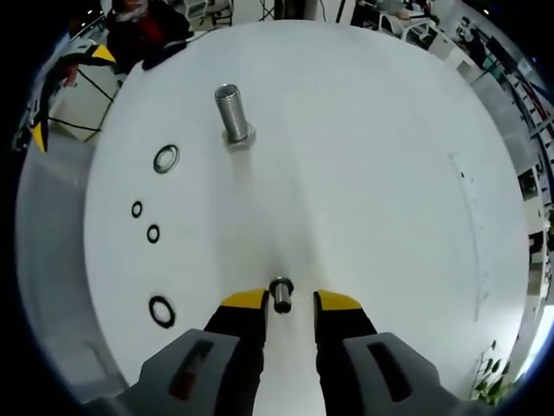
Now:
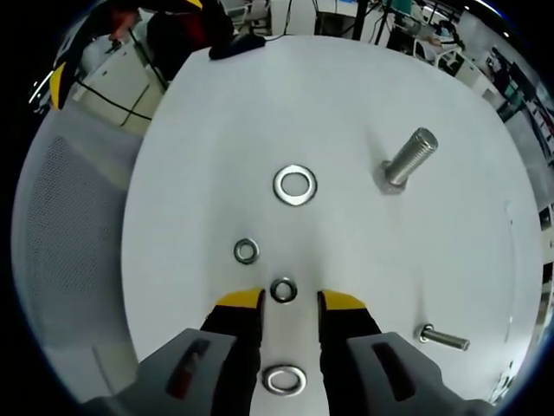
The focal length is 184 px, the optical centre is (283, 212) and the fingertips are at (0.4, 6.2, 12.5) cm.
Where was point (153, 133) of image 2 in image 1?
[105, 145]
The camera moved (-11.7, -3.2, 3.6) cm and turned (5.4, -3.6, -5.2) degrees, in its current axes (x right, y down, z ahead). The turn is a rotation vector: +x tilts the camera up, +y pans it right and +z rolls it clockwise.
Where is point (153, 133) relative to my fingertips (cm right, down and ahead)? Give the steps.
Match in image 1: (105, 145)
Lens distortion: too large to triangulate
Depth ≈ 17.6 cm
Right of the camera ≈ -16.6 cm
Down from the camera ≈ -10.0 cm
Offset = (right, down, depth) - fingertips = (-16.6, -10.0, 17.6) - (0.4, 6.2, 12.5) = (-17.0, -16.2, 5.1) cm
If I closed now, would that point be between the fingertips? no
